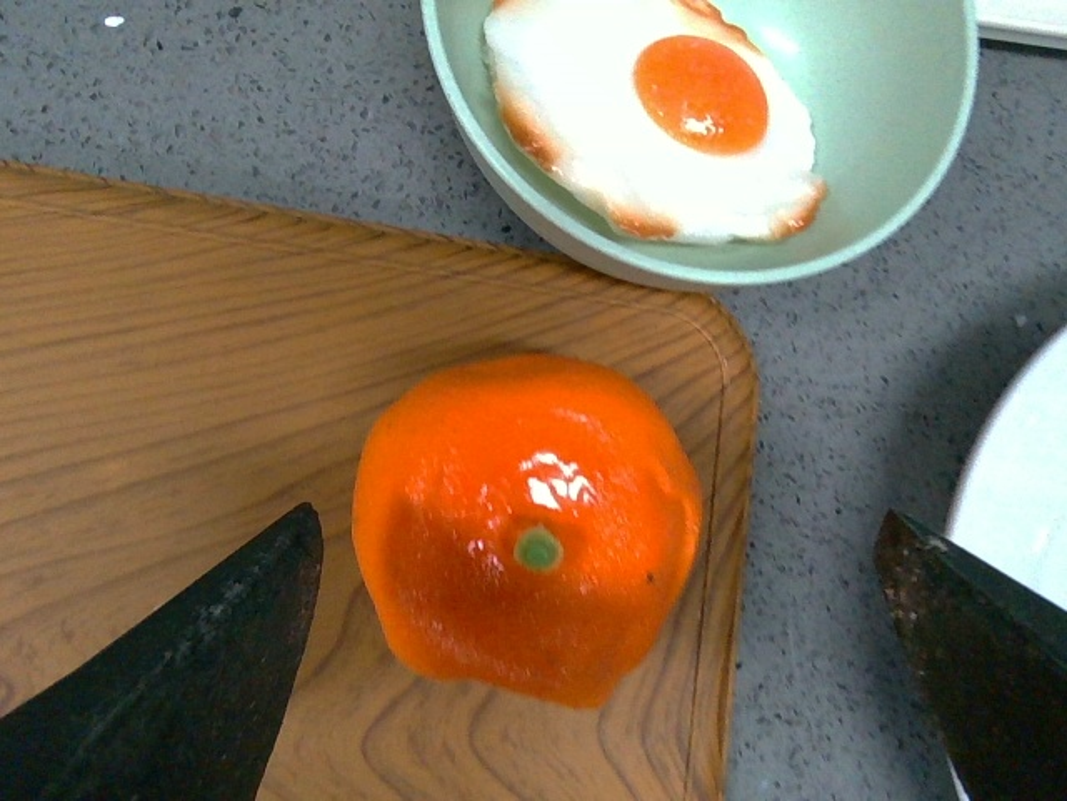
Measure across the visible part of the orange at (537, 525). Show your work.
Actual size ≈ 6.8 cm
Endpoints: (355, 488), (693, 557)
Apparent size = √((693 - 355)² + (557 - 488)²) = 345 px
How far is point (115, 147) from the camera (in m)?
0.19
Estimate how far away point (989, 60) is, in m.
0.24
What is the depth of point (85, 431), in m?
0.17
